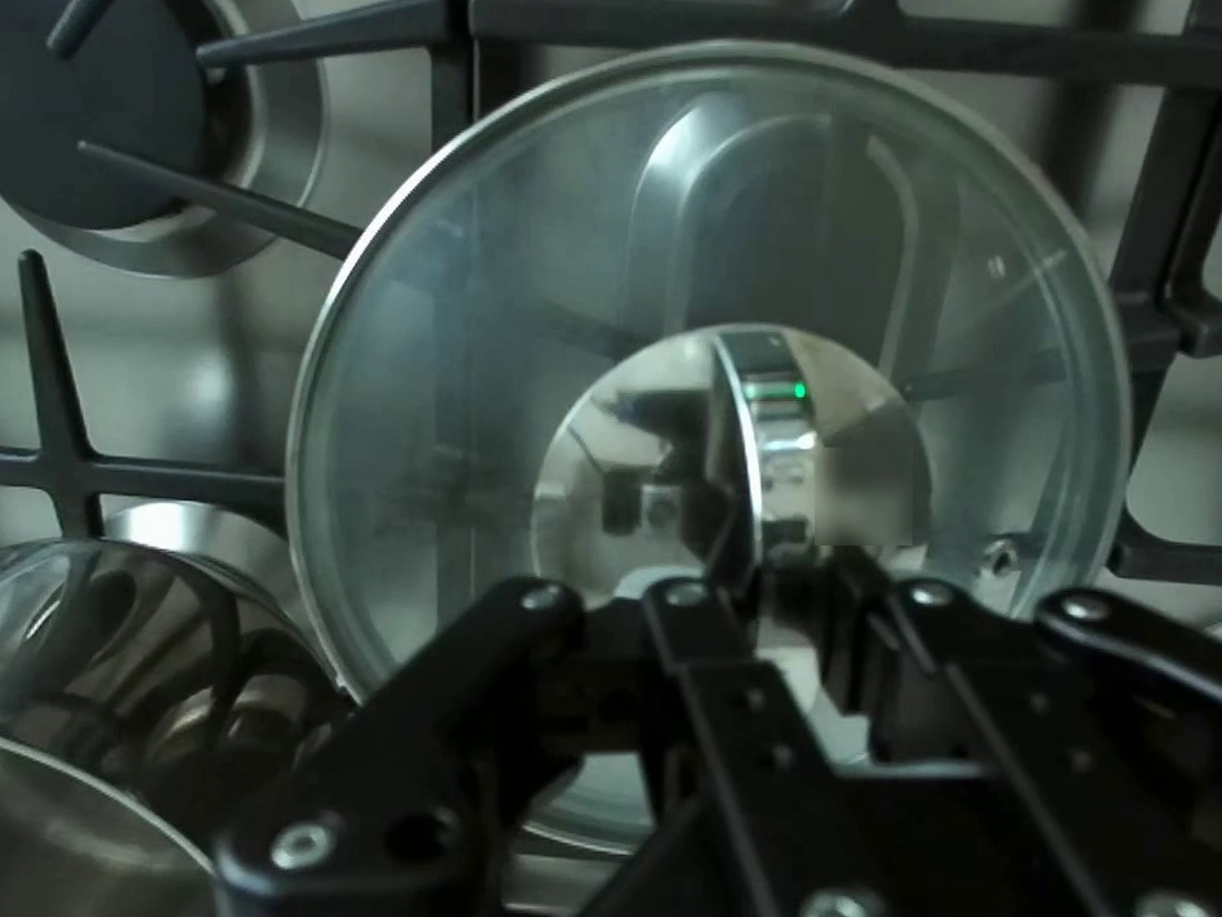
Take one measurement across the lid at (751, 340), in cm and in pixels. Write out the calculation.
True span: about 16.6 cm
Edge pixels: (298, 400), (1107, 293)
Apparent span = sqrt((1107 - 298)^2 + (400 - 293)^2) = 816 px
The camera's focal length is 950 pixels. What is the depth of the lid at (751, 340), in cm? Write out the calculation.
Distance = focal length * true span / apparent span = 950 * 16.6 / 816 = 19.3 cm
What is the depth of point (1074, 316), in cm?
19.8
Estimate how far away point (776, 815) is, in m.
0.08
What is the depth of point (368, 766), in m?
0.09
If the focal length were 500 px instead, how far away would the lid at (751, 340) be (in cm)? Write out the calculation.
Distance = focal length * true span / apparent span = 500 * 16.6 / 816 = 10.2 cm
